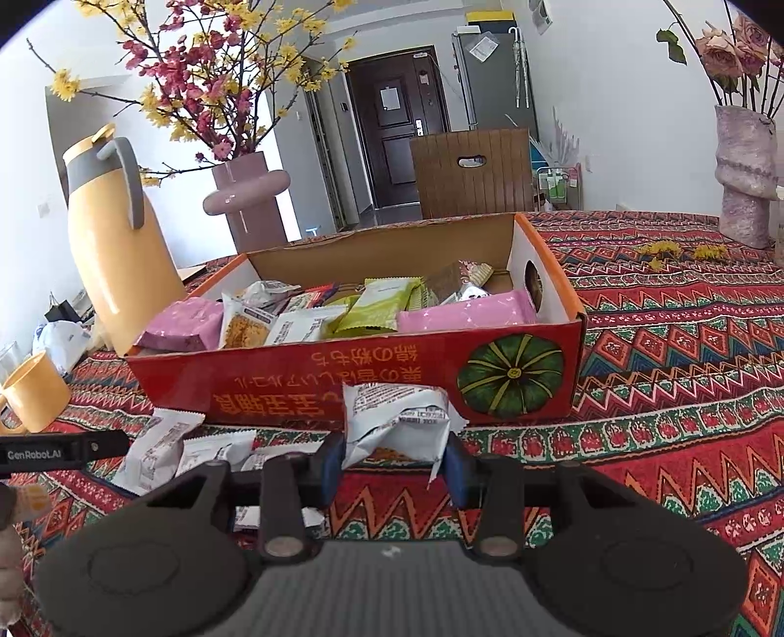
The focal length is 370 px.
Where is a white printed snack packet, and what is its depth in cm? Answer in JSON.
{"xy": [412, 421], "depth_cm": 13.3}
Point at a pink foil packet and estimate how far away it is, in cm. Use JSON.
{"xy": [189, 326], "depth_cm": 25.9}
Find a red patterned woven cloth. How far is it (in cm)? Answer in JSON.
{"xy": [679, 407], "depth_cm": 18.2}
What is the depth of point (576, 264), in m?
0.384
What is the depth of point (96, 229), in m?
0.321
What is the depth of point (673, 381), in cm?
20.1
